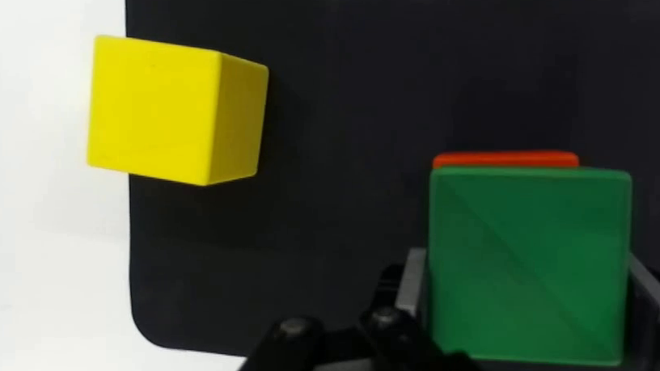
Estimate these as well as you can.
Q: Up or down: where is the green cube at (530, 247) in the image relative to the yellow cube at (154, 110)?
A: down
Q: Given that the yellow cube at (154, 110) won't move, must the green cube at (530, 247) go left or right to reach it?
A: left
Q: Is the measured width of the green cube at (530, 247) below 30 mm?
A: no
